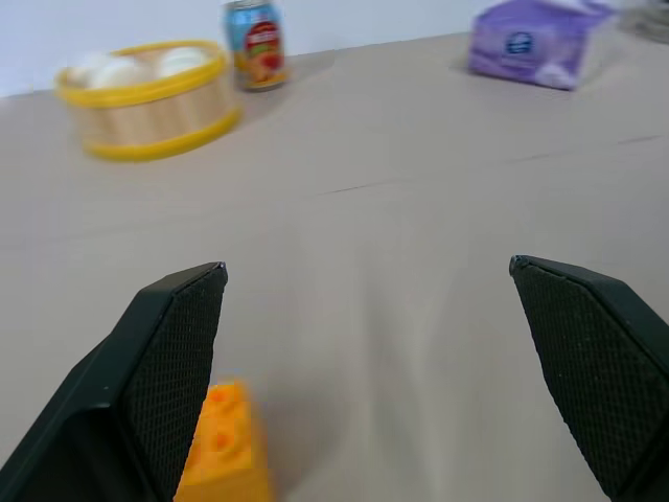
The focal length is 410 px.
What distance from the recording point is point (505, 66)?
1.462ft

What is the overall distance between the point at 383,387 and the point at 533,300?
111mm

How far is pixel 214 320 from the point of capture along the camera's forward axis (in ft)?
0.306

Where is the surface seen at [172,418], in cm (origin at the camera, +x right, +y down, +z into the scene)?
(-2.7, 2.8, 6.8)

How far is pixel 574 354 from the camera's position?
7.6 cm

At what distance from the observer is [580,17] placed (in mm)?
406

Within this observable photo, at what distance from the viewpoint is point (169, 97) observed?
0.375 meters

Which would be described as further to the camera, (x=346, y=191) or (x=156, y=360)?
(x=346, y=191)

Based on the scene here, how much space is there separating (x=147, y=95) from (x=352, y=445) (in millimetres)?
341

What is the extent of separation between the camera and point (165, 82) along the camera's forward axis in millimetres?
366

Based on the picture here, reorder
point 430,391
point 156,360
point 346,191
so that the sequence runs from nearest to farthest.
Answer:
point 156,360, point 430,391, point 346,191

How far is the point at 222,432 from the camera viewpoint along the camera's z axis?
0.140 metres

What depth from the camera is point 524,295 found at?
0.320 feet

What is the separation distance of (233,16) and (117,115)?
184 mm

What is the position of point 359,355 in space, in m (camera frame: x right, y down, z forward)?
(0.012, 0.051, 0.204)

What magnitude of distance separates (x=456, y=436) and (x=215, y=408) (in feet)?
0.310

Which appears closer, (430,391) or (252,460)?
(252,460)

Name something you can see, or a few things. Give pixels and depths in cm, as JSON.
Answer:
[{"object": "orange-yellow cube", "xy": [223, 445], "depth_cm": 13.7}]
